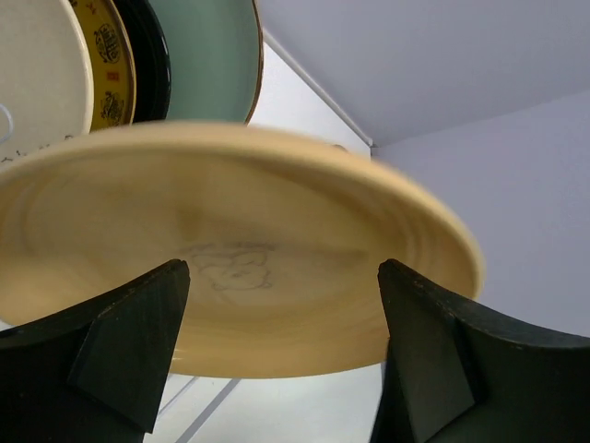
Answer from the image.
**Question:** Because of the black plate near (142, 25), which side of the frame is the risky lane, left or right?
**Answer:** Left

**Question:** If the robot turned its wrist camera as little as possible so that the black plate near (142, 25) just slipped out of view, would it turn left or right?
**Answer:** Right

